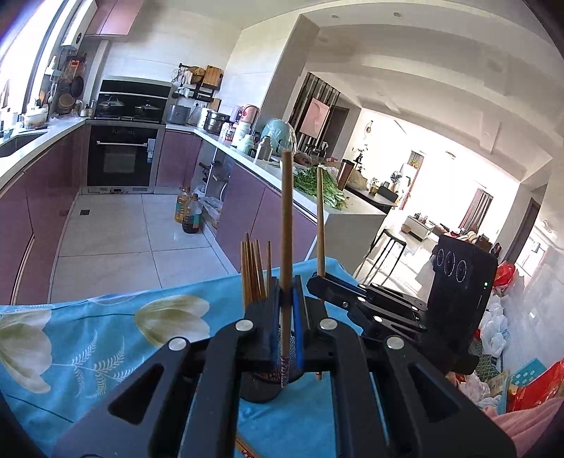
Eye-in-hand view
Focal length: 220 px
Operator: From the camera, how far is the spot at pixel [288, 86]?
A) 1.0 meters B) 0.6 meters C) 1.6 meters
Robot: C) 1.6 meters
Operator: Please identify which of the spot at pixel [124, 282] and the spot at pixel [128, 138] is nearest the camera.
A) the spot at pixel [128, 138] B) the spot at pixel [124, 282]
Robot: B) the spot at pixel [124, 282]
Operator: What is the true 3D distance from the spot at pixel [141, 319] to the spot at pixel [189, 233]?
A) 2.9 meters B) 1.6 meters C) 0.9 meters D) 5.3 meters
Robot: B) 1.6 meters
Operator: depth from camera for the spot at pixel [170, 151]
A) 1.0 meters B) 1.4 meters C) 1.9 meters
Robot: C) 1.9 meters
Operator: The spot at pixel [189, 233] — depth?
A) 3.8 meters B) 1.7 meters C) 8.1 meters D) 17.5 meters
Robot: B) 1.7 meters
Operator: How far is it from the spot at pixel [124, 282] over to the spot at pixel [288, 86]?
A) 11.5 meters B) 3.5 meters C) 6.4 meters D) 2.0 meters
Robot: D) 2.0 meters
